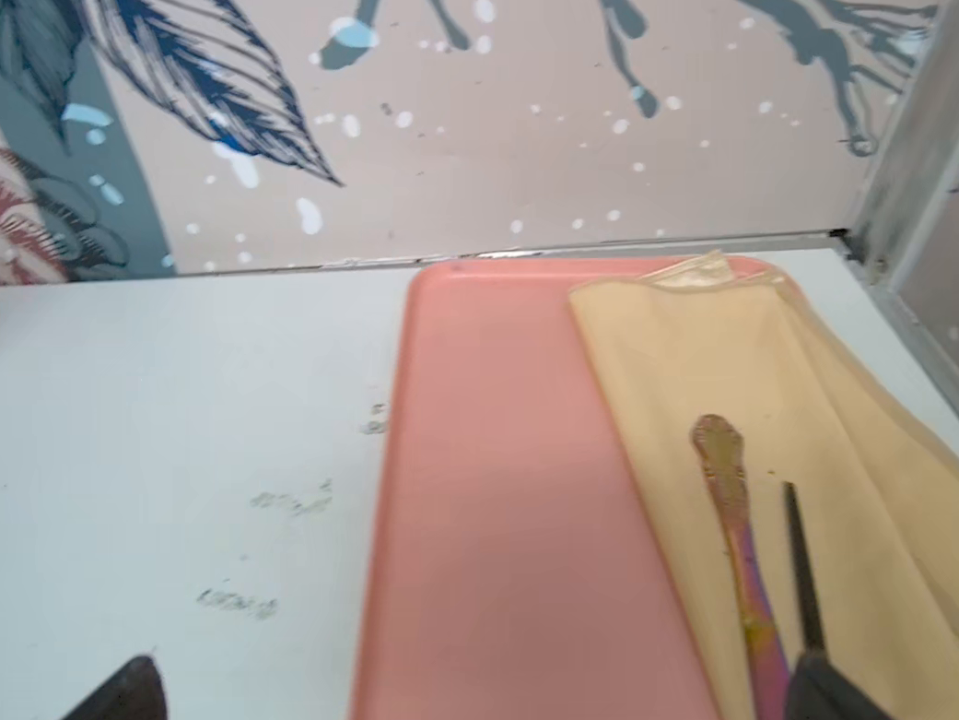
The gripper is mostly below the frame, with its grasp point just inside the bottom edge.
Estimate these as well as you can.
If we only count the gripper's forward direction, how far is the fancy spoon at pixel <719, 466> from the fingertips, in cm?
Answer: Approx. 20.6 cm.
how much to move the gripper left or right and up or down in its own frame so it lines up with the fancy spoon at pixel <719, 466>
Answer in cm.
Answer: Move 12.8 cm right and 12.0 cm down.
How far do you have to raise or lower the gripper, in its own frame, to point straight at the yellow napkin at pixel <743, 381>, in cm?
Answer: Shift 10.2 cm down.
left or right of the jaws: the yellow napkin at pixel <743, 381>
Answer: Right, as far as I can tell.
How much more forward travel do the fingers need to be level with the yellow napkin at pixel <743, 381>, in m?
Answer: Approx. 0.259 m.
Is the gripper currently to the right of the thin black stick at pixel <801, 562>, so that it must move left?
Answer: Nope
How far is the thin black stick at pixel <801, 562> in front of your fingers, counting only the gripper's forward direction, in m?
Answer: Around 0.156 m to go.
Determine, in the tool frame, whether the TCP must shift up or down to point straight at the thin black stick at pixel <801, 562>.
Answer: Move down.
